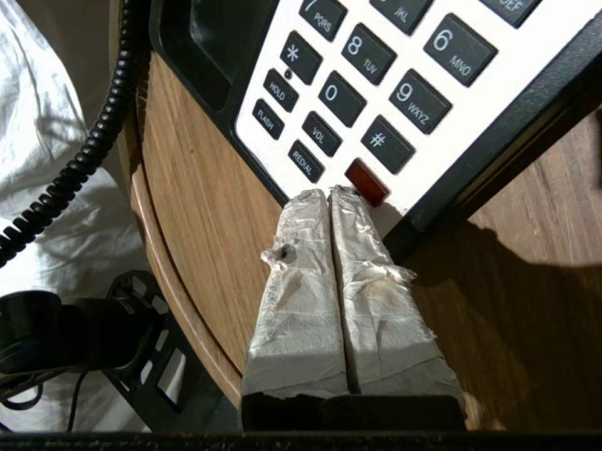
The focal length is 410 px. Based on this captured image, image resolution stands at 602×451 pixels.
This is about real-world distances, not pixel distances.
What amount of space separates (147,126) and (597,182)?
0.24m

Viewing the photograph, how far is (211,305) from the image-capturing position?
0.26 m

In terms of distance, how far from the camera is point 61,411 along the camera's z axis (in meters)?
0.56

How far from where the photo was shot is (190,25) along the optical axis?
182mm

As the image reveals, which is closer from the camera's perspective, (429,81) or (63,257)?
(429,81)

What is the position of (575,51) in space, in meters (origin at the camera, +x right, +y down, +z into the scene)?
(0.053, -0.034, 0.079)

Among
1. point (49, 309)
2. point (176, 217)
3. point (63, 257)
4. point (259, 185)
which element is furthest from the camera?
point (63, 257)

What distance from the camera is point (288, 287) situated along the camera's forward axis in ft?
0.30

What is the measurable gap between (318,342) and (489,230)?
0.09m

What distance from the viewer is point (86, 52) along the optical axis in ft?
1.36

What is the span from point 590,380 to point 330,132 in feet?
0.38

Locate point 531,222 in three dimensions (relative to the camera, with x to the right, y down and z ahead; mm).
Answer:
(73, -1, 131)

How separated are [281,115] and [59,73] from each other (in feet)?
1.15

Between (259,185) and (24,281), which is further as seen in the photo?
(24,281)

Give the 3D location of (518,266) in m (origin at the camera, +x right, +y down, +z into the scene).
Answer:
(0.072, 0.014, 0.137)

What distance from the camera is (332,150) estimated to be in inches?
5.09

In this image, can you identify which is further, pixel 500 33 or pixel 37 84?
pixel 37 84

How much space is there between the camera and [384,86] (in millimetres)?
110

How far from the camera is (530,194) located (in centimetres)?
12.9

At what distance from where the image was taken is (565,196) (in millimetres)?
123

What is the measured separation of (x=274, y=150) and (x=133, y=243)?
486 mm

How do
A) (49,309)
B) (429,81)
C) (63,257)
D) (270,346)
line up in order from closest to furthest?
(270,346) → (429,81) → (49,309) → (63,257)

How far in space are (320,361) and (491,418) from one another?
0.12 meters
